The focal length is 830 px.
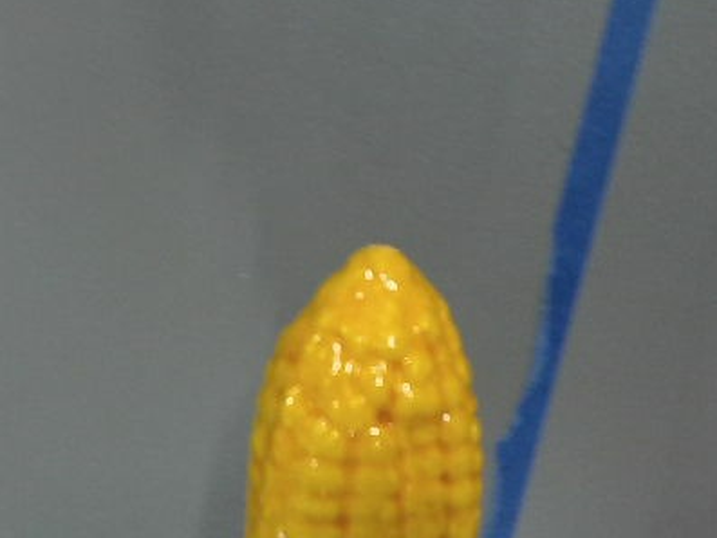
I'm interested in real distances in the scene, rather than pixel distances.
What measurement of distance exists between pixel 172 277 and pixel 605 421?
0.390 ft

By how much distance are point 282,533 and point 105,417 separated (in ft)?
0.35

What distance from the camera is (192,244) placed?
221mm

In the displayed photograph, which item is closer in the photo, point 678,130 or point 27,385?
point 678,130

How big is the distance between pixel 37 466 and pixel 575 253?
0.523 feet

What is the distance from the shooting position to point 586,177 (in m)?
0.21

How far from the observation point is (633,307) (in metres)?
0.22

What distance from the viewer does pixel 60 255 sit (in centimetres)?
22.4

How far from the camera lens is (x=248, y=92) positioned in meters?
0.21

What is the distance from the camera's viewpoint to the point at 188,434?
230 mm

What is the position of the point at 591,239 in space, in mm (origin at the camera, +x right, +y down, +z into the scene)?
(58, -8, 216)

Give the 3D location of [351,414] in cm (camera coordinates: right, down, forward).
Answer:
(-0.1, 2.4, 14.0)

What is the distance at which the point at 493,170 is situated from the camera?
214mm

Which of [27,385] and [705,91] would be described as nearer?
[705,91]

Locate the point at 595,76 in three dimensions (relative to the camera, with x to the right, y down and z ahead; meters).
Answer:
(0.058, -0.047, 0.209)

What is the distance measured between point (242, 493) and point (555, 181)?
0.388ft

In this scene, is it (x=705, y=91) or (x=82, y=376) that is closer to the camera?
(x=705, y=91)

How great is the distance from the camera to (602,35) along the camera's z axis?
0.21 m

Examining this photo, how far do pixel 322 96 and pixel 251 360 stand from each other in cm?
7.3

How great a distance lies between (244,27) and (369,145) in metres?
0.04

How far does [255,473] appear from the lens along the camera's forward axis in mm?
150
